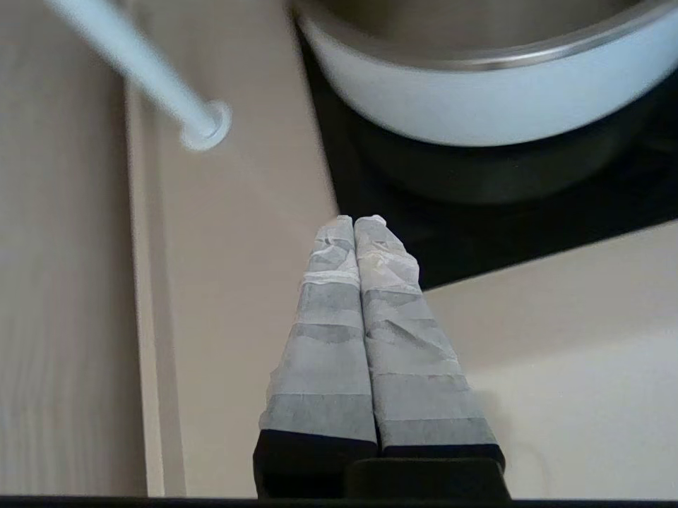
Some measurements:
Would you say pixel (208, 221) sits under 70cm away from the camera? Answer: Yes.
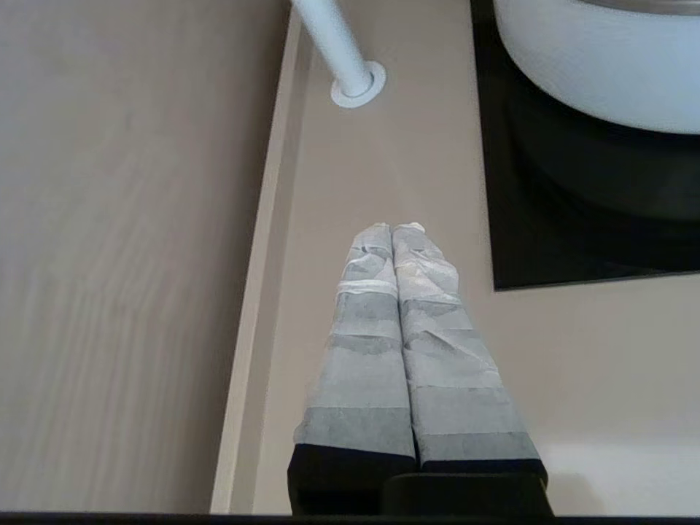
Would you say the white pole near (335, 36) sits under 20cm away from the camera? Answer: No.
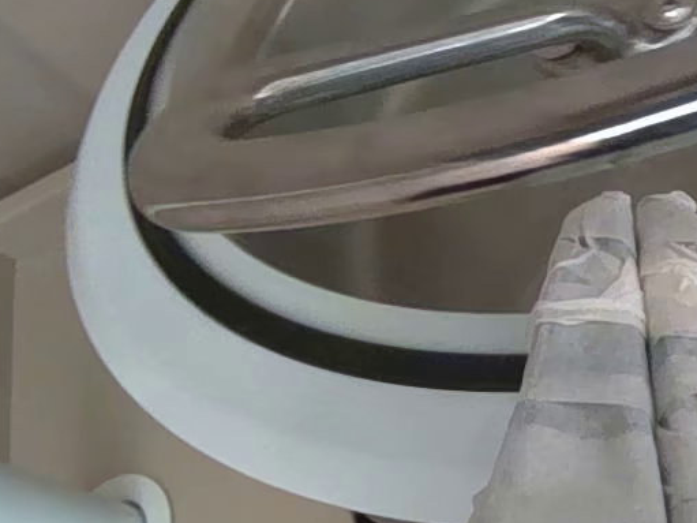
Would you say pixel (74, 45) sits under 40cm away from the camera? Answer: No.
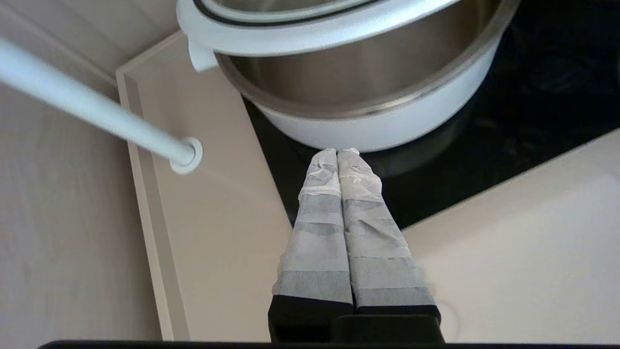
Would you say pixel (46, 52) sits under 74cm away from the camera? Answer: Yes.
